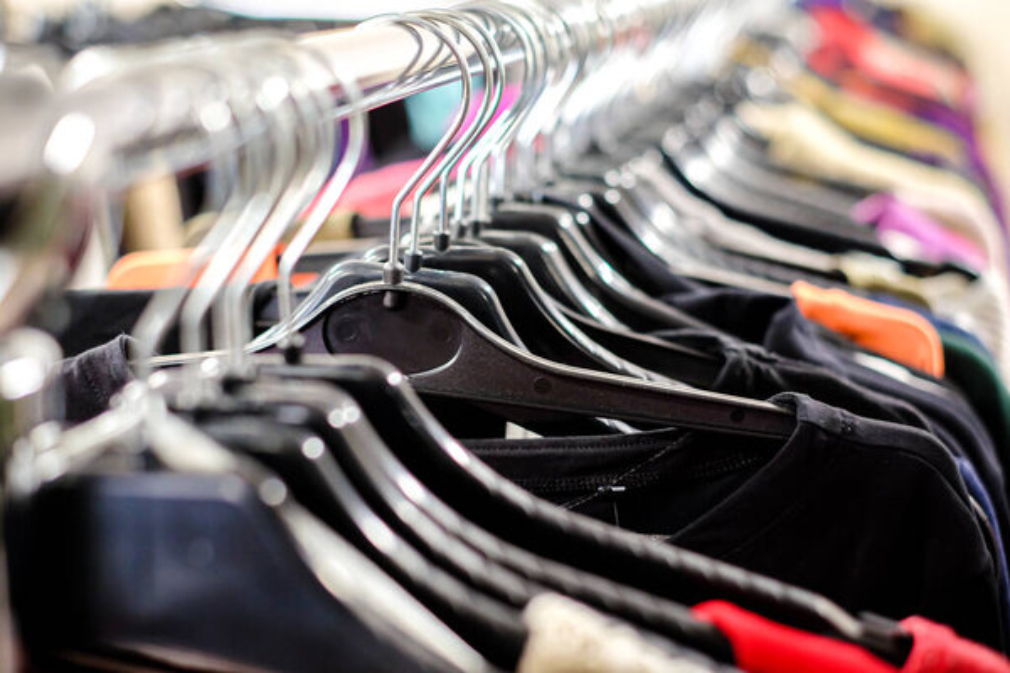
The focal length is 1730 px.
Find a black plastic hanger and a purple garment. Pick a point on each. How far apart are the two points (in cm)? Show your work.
Black plastic hanger: at (571, 527), depth ≈ 68.2 cm
Purple garment: at (919, 231), depth ≈ 113.5 cm
Difference in the image plane ≈ 28.6 cm
Depth difference = 113.5 - 68.2 = 45.3 cm
Distance = √(difference in the image plane² + depth difference²) = √(28.6² + 45.3²) = 53.6 cm
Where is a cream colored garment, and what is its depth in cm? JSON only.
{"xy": [872, 170], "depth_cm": 127.0}
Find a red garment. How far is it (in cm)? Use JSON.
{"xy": [887, 59], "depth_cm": 181.9}
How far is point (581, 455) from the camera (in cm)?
77.0
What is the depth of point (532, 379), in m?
0.760
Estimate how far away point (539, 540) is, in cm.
69.4
